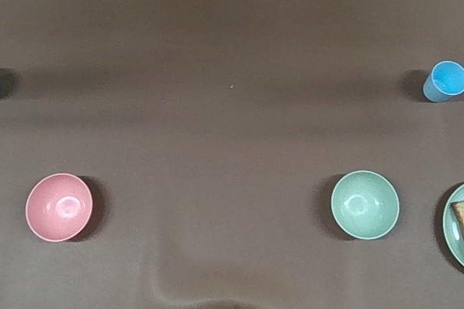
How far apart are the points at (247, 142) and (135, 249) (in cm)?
32.3
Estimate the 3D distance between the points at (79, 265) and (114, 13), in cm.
57.8
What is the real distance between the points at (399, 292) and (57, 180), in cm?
73.2
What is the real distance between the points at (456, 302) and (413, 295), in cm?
8.1
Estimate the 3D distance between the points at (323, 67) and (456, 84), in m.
0.287
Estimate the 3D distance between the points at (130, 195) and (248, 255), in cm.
27.7
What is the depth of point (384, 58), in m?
1.141
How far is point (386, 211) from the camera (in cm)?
100.3
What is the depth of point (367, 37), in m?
1.160
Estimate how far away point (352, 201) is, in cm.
102.5
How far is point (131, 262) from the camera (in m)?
1.000
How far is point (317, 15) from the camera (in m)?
1.179
